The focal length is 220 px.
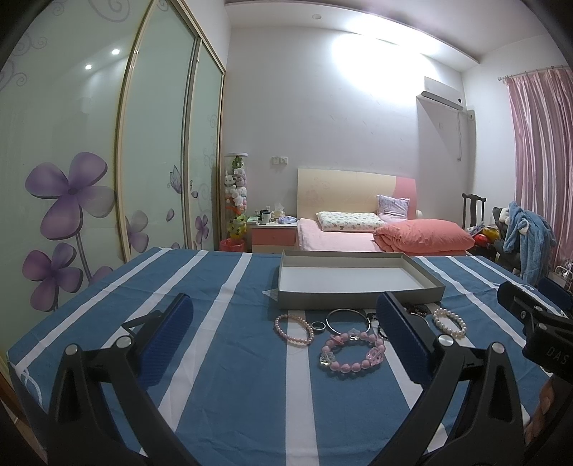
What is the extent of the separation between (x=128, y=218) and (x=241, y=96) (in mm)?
1967

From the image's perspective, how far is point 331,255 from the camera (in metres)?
0.53

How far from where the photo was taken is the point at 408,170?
2335 millimetres

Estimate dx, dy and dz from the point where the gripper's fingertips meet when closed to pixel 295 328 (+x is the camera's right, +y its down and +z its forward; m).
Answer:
(0.014, 0.103, 0.169)

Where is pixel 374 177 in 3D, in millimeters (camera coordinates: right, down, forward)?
(1003, -640, 2303)

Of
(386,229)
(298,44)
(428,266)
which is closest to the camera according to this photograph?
(428,266)

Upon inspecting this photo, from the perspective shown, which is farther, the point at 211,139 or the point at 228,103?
the point at 228,103

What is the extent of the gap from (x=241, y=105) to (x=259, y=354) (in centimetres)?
254.4

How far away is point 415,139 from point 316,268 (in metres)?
2.65

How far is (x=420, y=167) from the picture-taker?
232.1 centimetres

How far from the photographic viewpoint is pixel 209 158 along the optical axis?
2.00m

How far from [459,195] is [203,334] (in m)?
3.42

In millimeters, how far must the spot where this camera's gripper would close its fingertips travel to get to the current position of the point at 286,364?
157

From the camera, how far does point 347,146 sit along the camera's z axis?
2.29 meters

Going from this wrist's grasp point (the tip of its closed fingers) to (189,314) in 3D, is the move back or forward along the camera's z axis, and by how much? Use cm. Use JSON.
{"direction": "back", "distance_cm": 3.2}

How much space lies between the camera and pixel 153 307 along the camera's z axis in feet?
1.03

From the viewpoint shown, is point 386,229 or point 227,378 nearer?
point 227,378

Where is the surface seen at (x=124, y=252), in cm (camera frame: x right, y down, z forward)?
(-73.9, 8.6, 80.7)

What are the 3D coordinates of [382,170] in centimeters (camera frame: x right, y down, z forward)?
(113.7, -73.9, 234.2)

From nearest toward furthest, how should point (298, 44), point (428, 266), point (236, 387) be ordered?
1. point (236, 387)
2. point (428, 266)
3. point (298, 44)

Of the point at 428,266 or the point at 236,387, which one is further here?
the point at 428,266

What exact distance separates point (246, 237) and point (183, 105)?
4.731 ft

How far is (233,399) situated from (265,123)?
8.148ft

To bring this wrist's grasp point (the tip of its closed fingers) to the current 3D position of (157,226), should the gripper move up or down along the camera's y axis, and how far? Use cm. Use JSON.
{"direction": "up", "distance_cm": 7.8}

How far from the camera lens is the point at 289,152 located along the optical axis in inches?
90.71

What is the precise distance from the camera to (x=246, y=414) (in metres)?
0.16

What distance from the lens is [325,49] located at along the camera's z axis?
196.3 cm
